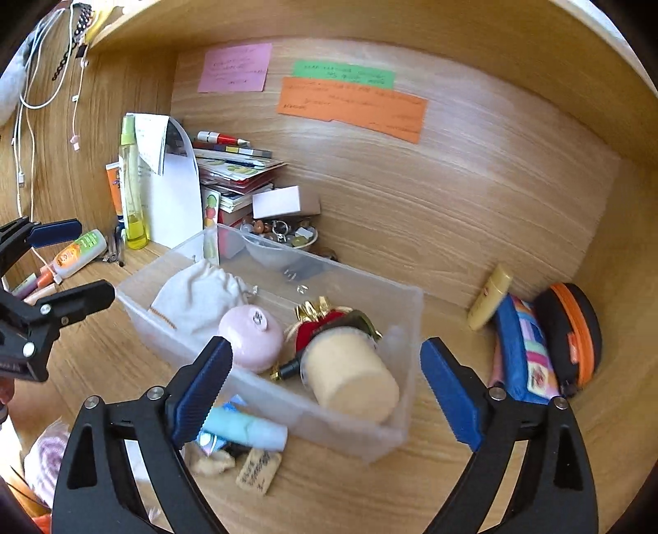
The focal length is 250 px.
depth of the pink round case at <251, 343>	7.8 in
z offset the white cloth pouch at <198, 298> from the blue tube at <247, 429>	2.6 in
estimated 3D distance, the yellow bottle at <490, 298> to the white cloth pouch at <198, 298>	13.9 in
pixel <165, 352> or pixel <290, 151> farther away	pixel <290, 151>
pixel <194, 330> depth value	8.1 in
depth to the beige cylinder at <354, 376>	5.9 in
